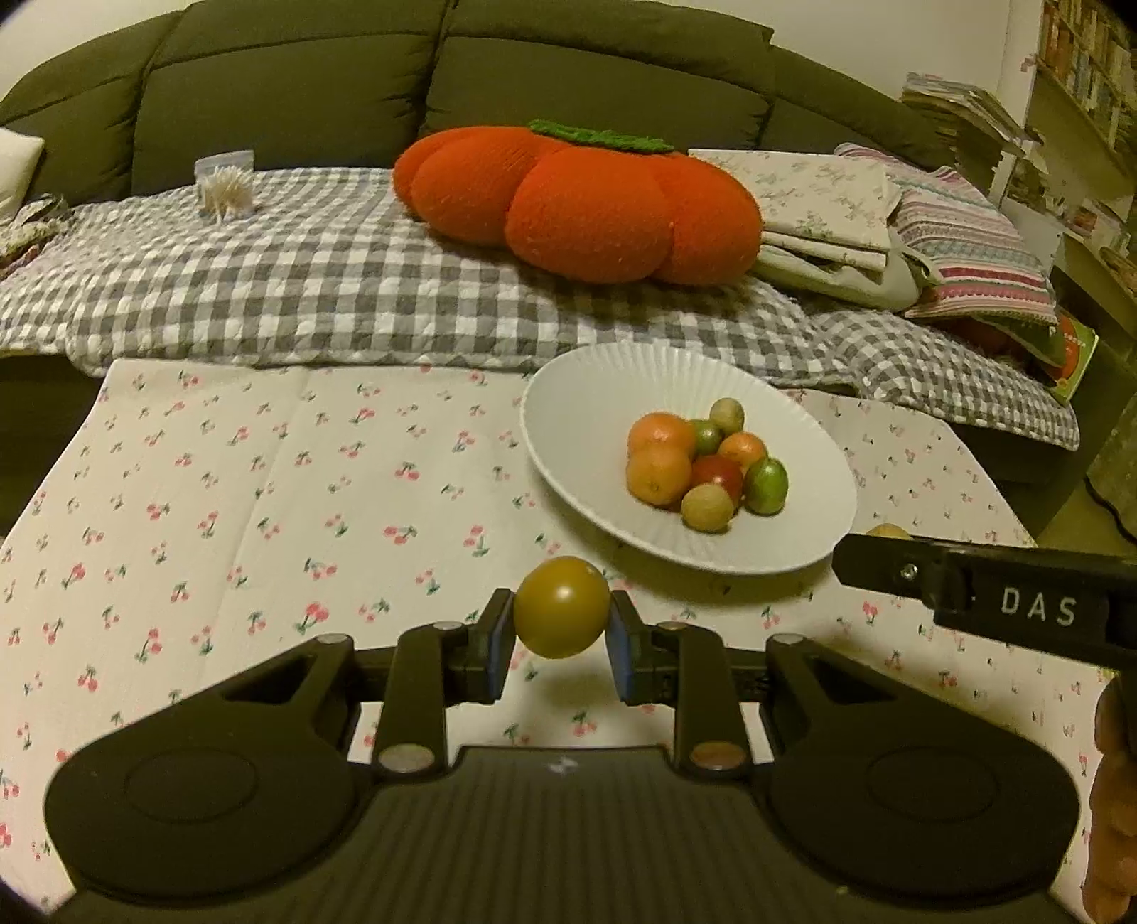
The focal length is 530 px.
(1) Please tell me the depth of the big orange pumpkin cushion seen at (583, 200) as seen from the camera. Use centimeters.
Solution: Along the camera's viewing axis, the big orange pumpkin cushion seen at (583, 200) is 35.4 cm out.
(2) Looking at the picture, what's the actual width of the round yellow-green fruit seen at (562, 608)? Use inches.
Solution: To fit around the round yellow-green fruit seen at (562, 608), the fingers should spread 1.2 in.
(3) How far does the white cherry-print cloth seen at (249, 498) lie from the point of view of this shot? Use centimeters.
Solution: In camera coordinates, the white cherry-print cloth seen at (249, 498) has a depth of 26.4 cm.
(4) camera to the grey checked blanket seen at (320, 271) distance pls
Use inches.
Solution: In camera coordinates, the grey checked blanket seen at (320, 271) has a depth of 14.4 in.
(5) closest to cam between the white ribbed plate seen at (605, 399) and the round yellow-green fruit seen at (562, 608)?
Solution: The white ribbed plate seen at (605, 399) and the round yellow-green fruit seen at (562, 608) differ in depth, and the closer of them is the round yellow-green fruit.
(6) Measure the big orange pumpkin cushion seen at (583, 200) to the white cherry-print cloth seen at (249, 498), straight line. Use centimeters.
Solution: Measured point to point, the big orange pumpkin cushion seen at (583, 200) and the white cherry-print cloth seen at (249, 498) are 30.4 cm apart.
